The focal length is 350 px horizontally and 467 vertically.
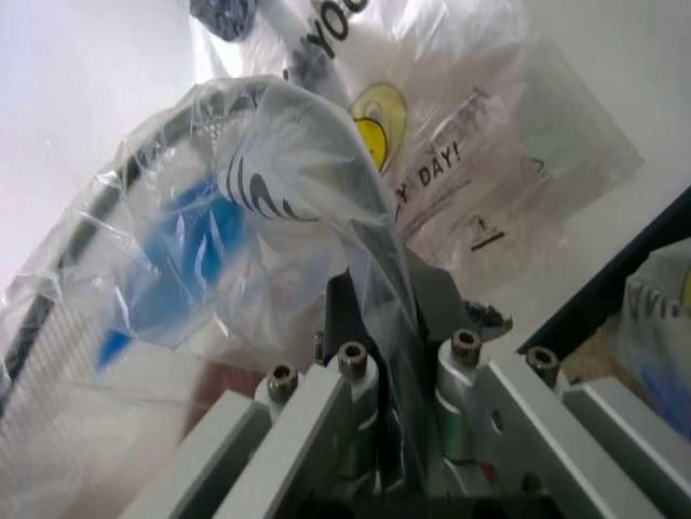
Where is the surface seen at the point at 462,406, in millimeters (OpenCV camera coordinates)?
(31, 28, 90)

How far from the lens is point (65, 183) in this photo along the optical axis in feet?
1.50

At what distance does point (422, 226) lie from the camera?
14.64 inches

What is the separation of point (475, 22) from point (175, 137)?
224 mm

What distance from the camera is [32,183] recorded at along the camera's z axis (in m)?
0.46

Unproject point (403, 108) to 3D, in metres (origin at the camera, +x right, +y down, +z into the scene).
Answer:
(0.056, -0.108, 0.327)

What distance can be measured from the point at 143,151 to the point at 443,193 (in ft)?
0.87

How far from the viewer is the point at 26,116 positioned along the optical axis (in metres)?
0.43

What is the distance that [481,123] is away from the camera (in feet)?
0.96

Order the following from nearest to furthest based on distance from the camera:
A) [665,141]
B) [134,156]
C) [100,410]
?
1. [134,156]
2. [100,410]
3. [665,141]

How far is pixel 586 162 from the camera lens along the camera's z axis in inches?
10.68

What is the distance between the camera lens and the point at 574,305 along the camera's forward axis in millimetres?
455

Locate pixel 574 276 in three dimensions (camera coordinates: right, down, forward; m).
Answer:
(0.295, 0.013, 0.444)

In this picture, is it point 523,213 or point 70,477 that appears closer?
point 70,477

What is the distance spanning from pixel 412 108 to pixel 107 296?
26.3 centimetres

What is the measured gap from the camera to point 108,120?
421mm

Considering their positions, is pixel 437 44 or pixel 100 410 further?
pixel 437 44

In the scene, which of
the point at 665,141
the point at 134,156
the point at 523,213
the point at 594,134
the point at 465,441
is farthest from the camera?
the point at 665,141

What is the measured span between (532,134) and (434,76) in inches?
3.41

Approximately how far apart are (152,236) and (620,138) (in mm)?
316

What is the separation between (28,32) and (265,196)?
45.4 centimetres

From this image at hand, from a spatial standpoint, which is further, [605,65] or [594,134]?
[605,65]

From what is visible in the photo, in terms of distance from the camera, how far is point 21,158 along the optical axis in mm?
451
